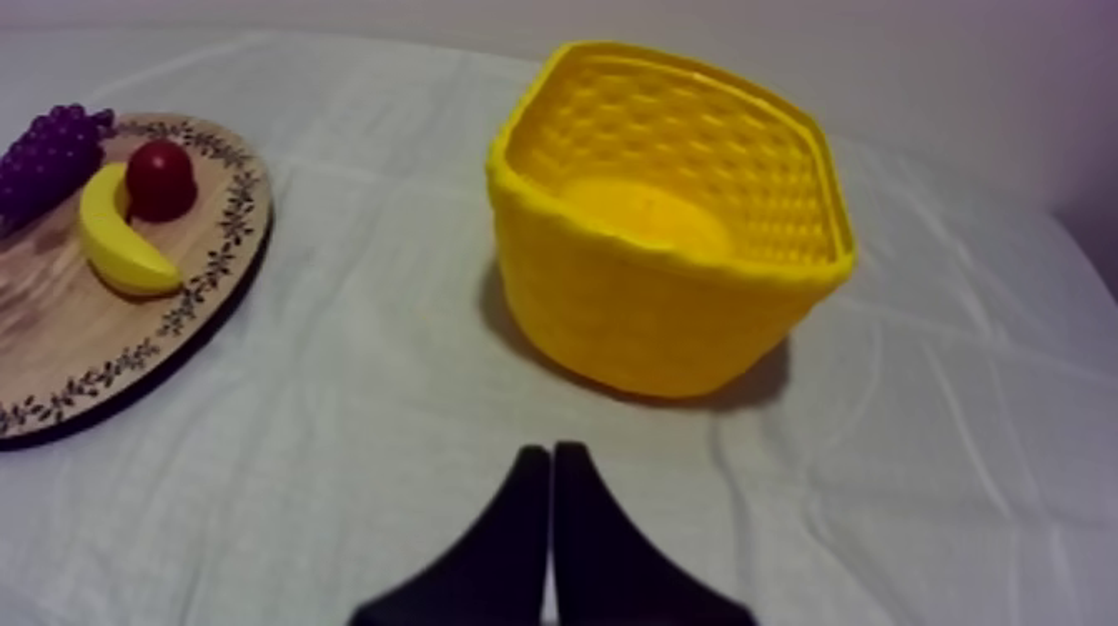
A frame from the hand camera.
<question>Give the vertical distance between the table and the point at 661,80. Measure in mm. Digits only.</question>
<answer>87</answer>
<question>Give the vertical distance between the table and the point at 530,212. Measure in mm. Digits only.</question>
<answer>98</answer>
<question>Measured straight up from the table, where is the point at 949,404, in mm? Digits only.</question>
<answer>0</answer>
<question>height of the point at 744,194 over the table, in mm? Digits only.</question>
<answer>33</answer>
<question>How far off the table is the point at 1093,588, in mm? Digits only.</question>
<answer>0</answer>
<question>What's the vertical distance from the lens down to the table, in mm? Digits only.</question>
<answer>260</answer>
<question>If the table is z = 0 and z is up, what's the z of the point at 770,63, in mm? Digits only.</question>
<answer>51</answer>
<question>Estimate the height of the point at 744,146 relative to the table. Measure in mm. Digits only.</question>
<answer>62</answer>
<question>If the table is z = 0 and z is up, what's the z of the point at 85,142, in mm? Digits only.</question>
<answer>28</answer>
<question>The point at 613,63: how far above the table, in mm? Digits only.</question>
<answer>94</answer>
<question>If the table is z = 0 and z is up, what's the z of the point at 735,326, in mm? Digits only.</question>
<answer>72</answer>
